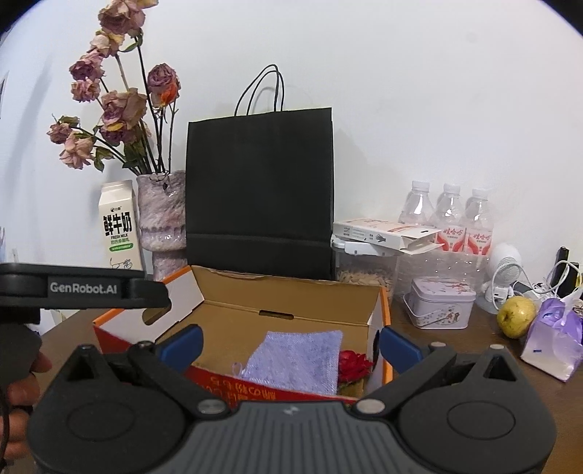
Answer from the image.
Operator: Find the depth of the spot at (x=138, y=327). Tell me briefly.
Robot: Looks like 13 inches.
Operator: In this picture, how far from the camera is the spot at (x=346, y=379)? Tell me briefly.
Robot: About 10 inches.
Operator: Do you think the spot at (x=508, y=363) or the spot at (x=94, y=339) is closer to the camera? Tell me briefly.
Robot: The spot at (x=508, y=363) is closest.
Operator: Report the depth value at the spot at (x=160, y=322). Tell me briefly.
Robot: About 14 inches from the camera.
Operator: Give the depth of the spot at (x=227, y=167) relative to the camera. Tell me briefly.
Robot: Close to 16 inches.
